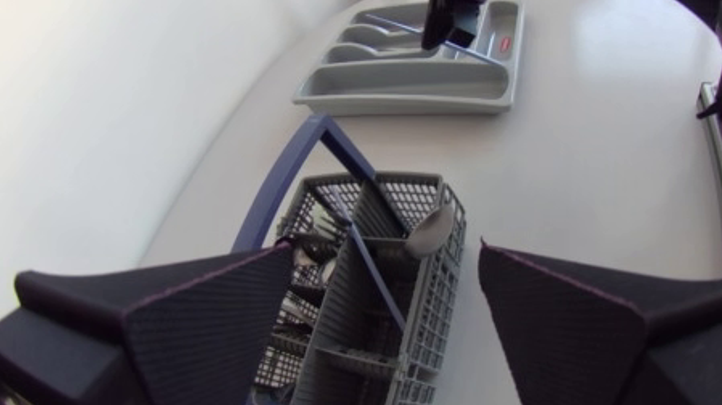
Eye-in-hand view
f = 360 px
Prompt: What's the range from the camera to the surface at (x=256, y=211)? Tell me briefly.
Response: Looks like 0.218 m.

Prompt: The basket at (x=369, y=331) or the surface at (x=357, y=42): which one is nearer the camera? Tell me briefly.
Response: Closer: the basket at (x=369, y=331)

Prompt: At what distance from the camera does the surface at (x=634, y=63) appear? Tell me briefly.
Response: It's roughly 0.395 m from the lens.

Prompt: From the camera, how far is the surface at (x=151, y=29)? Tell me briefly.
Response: 0.588 m from the camera.

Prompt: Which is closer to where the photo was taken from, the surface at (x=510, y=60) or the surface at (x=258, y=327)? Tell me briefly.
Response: The surface at (x=258, y=327) is in front.

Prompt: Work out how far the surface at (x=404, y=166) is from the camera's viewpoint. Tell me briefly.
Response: I'd estimate 0.483 m.

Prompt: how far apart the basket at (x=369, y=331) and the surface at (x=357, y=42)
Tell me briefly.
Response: ~0.561 m

